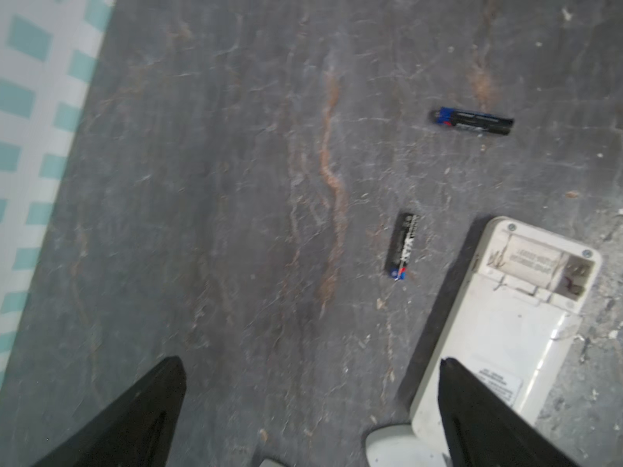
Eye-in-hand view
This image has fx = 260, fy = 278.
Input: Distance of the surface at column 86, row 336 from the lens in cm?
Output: 28.7
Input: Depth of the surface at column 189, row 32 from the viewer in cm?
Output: 24.3
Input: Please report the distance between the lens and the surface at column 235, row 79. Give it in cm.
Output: 22.8
